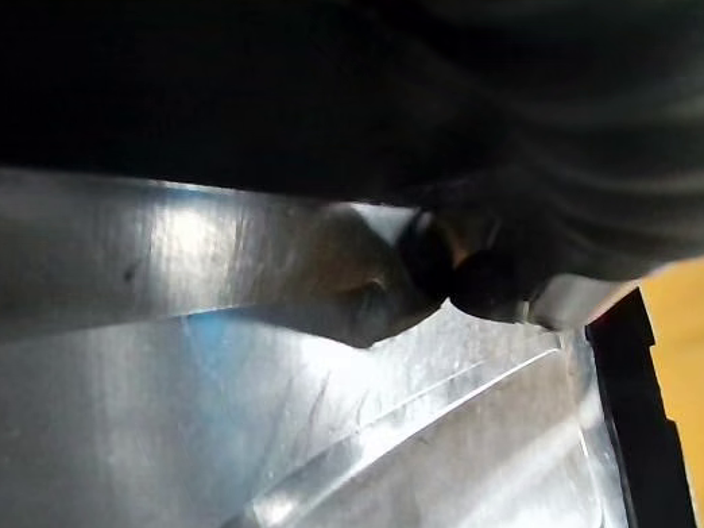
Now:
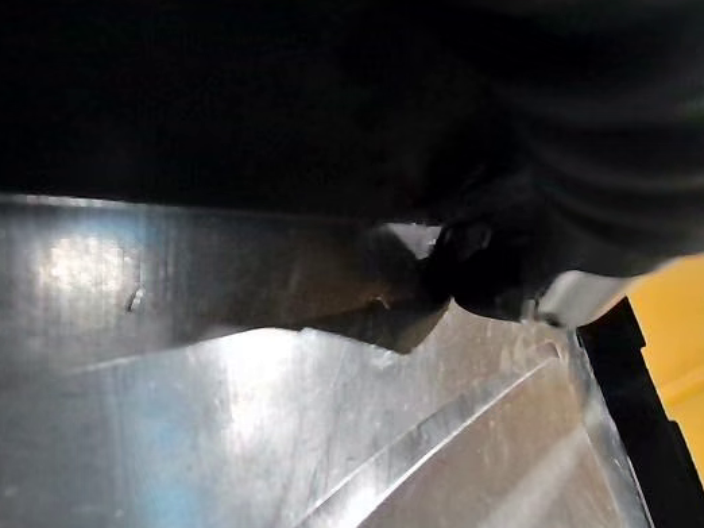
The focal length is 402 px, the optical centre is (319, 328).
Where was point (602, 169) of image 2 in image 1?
on the gripper
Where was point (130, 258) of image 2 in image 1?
moved
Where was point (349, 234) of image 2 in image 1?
moved
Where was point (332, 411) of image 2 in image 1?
moved
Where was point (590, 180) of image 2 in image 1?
on the gripper
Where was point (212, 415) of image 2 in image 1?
moved
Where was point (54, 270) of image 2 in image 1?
moved
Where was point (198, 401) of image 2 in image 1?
moved
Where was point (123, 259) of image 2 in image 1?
moved
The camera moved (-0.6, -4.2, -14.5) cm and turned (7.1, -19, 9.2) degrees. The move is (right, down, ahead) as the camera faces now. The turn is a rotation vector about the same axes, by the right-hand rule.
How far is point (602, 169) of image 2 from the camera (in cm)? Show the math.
In image 1: it moves with the camera, so can't triangulate
Depth ~ 4.6 cm
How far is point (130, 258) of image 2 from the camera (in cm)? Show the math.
In image 1: it moved, so can't triangulate
Depth ~ 5.7 cm
